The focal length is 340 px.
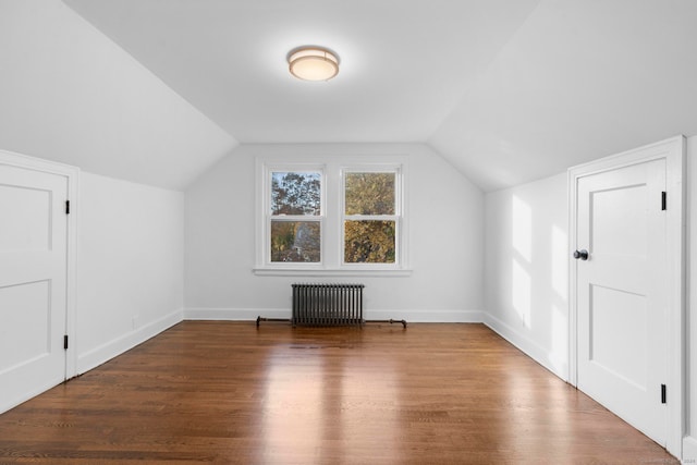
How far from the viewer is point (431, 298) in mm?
4594

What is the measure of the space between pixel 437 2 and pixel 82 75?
2.18m

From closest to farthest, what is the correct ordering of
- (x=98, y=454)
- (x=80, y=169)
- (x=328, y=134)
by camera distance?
(x=98, y=454) < (x=80, y=169) < (x=328, y=134)

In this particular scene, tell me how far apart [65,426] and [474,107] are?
3.80 metres

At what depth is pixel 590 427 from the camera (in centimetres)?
216

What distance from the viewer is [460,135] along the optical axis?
144 inches

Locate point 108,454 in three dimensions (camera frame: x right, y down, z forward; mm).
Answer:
(-1326, 1227, 1879)

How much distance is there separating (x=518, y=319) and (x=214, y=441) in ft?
10.2

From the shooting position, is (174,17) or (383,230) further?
(383,230)

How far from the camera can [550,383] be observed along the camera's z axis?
109 inches

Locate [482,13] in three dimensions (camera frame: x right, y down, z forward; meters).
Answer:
(0.73, -1.18, 1.84)

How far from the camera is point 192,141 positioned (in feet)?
12.3

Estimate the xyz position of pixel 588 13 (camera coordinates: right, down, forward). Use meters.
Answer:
(1.13, -1.03, 1.60)

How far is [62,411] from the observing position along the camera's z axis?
7.59 feet

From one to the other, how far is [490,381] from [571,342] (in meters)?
0.71

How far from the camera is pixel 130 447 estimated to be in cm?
195

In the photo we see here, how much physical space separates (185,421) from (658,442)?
286 cm

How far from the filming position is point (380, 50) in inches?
88.2

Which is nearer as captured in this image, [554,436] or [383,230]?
[554,436]

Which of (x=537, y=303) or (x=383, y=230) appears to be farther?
(x=383, y=230)

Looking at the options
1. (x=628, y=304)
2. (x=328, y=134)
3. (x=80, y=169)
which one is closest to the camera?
(x=628, y=304)

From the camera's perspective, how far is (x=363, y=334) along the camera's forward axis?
159 inches

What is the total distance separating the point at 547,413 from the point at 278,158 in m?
3.96
